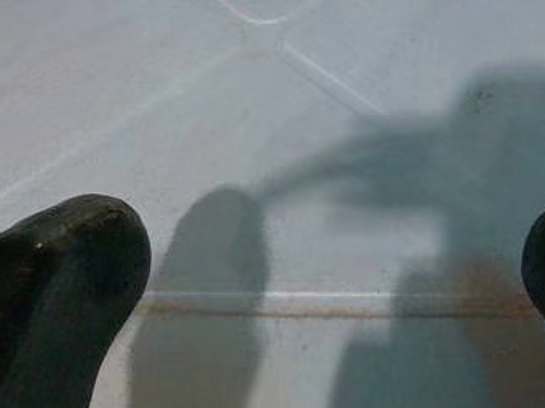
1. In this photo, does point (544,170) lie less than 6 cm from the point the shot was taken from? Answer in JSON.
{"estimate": false}
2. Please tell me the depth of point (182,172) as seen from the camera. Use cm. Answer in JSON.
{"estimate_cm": 15.3}
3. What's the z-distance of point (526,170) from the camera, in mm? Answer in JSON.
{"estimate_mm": 140}
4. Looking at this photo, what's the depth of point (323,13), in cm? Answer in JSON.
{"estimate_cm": 19.5}
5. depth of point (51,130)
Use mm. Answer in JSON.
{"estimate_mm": 170}
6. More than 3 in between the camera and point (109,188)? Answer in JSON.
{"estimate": true}
